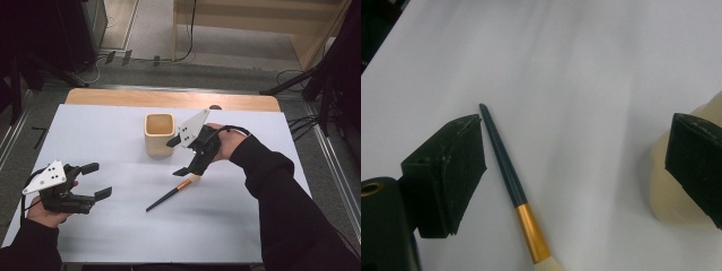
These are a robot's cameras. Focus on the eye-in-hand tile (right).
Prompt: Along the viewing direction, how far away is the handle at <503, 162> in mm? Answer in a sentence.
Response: In camera coordinates, the handle at <503, 162> has a depth of 216 millimetres.

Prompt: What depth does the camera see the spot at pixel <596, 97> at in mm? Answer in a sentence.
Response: Along the camera's viewing axis, the spot at pixel <596, 97> is 258 millimetres out.

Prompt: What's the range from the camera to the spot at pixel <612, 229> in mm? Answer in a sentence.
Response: The z-distance from the camera to the spot at pixel <612, 229> is 209 millimetres.

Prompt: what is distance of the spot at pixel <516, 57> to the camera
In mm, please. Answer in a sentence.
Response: The estimated depth of the spot at pixel <516, 57> from the camera is 271 millimetres.

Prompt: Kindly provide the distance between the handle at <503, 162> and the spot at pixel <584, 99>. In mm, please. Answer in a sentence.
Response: A straight line from the handle at <503, 162> to the spot at pixel <584, 99> would be 107 millimetres long.

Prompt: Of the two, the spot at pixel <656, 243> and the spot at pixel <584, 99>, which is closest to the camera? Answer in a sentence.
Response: Between the spot at pixel <584, 99> and the spot at pixel <656, 243>, the nearer to the camera turns out to be the spot at pixel <656, 243>.

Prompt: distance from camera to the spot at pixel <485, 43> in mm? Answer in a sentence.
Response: The depth of the spot at pixel <485, 43> is 276 millimetres.

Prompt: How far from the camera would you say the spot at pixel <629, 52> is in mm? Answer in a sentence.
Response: The camera depth at the spot at pixel <629, 52> is 284 millimetres.

